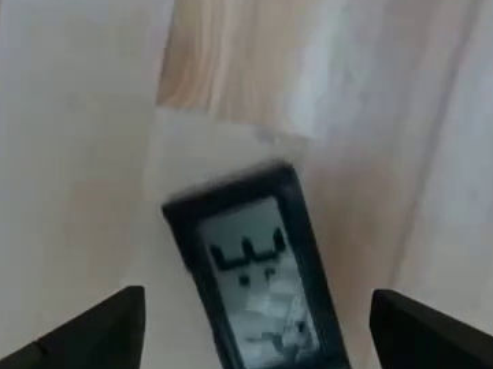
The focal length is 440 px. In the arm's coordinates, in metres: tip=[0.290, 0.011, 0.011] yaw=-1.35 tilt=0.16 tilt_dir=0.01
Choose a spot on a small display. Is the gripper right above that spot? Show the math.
Small display: at (258, 286)
Spot straight below the gripper: (255, 289)
Gap right in the image ≈ 0.000 m
Gap up in the image ≈ 0.001 m
Image right, in the arm's axes = (cos(yaw), sin(yaw)) = (cos(-1.35), sin(-1.35)) = (0.219, -0.976)
Image up, in the arm's axes = (-sin(yaw), cos(yaw)) = (0.976, 0.219)
Move = gap right × image right + gap up × image up = 0.000 × (0.219, -0.976) + 0.001 × (0.976, 0.219) = (0.001, 0.000) m
New position = tip + move = (0.290, 0.011) + (0.001, 0.000) = (0.291, 0.011) m
Distance to move = √(0.001² + 0.000²) = 0.001 m
Lined up (within 0.02 m)? 0.001 < 0.02, so yes
